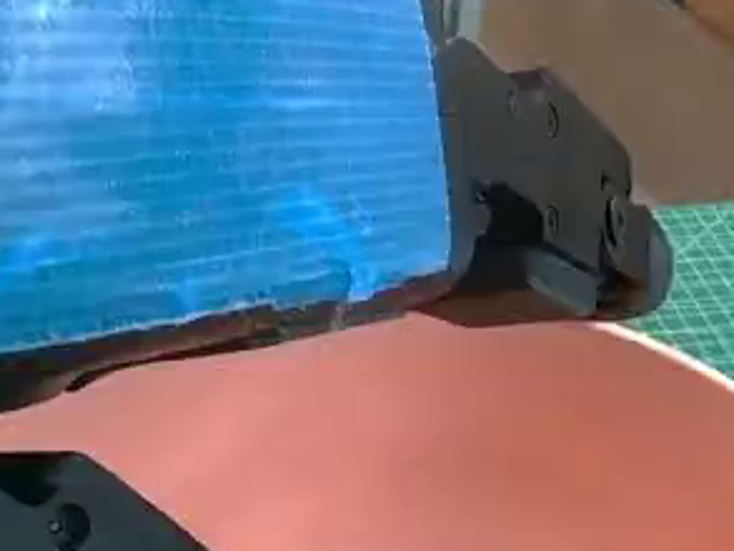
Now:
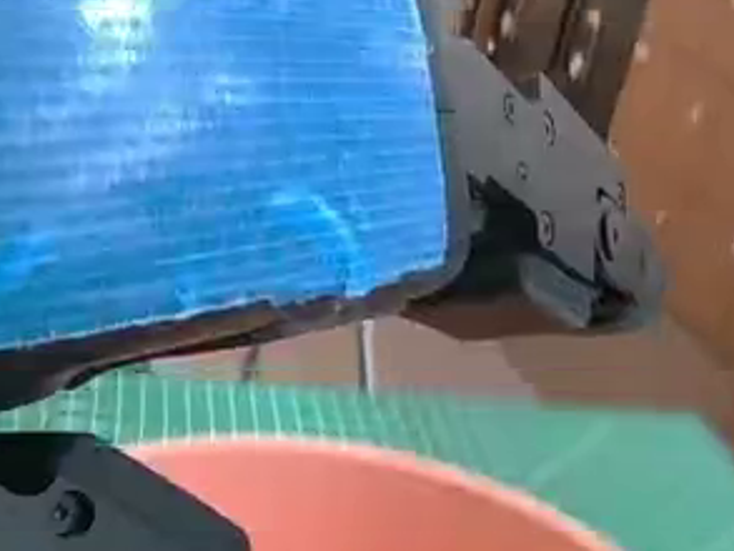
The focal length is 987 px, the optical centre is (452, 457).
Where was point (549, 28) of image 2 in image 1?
out of view
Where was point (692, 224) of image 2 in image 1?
out of view
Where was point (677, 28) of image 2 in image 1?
out of view
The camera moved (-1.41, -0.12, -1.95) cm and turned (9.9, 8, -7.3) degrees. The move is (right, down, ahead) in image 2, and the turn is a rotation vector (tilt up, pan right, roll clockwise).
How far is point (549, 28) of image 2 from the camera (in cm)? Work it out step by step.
Match in image 1: out of view, so can't triangulate
Depth by eye: about 264.8 cm
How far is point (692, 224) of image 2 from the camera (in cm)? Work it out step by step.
Match in image 1: out of view, so can't triangulate
Depth by eye: about 223.5 cm
